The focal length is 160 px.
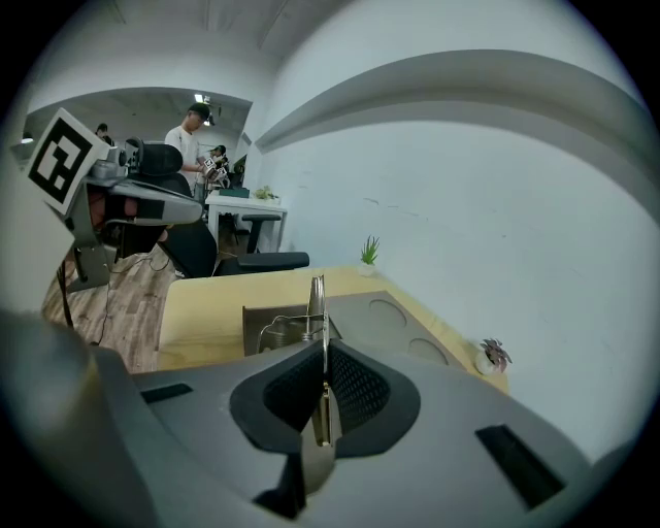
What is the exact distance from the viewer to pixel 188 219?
14.0cm

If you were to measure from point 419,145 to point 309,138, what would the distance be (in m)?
0.88

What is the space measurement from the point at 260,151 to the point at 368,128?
2309mm

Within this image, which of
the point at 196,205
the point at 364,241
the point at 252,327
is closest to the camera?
the point at 196,205

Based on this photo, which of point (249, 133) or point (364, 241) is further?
point (249, 133)

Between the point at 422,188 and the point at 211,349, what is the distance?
2.157ft

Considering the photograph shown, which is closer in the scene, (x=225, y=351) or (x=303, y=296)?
(x=225, y=351)

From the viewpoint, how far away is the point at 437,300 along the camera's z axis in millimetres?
419

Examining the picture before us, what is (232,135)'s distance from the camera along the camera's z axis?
353.8 centimetres

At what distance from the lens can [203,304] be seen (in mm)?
233

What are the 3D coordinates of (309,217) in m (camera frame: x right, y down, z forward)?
(-0.116, -0.295, 0.986)

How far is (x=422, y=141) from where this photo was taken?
40.9cm

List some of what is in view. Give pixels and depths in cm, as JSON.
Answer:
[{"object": "container", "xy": [267, 320], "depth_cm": 24.2}]

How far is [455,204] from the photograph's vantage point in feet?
1.20

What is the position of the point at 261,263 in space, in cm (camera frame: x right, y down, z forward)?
(-21.1, 0.4, 47.3)

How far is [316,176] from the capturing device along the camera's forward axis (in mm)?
918

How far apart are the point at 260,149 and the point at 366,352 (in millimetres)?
2959

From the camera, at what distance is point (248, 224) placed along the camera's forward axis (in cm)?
260.9
